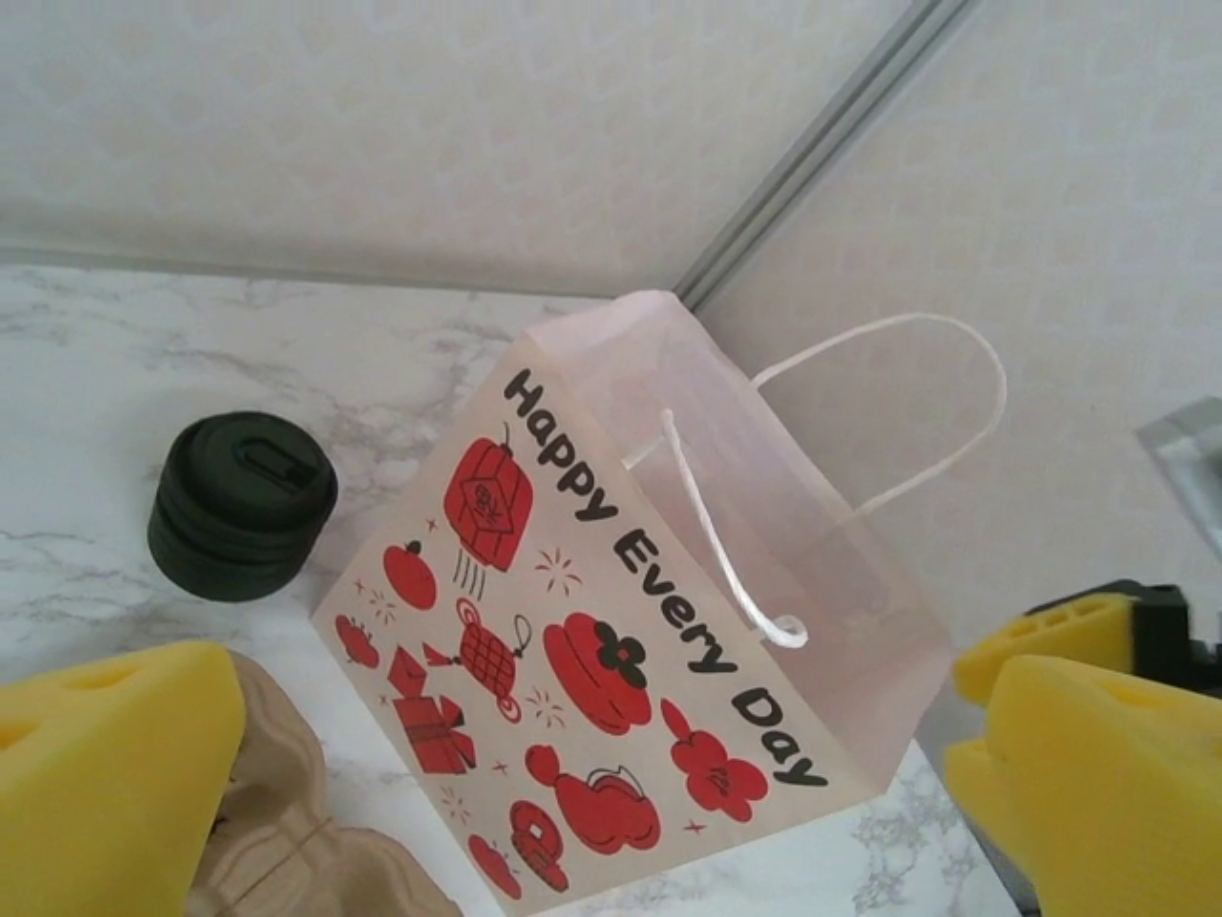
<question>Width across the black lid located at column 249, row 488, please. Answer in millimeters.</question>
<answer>Close to 83 millimeters.</answer>
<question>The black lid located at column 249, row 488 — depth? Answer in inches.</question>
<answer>The camera is 15.3 inches from the black lid located at column 249, row 488.</answer>
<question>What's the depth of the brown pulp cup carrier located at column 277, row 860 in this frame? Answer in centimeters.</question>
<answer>31.9 centimeters or so.</answer>
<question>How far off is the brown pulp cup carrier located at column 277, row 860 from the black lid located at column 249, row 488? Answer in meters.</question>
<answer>About 0.178 meters apart.</answer>
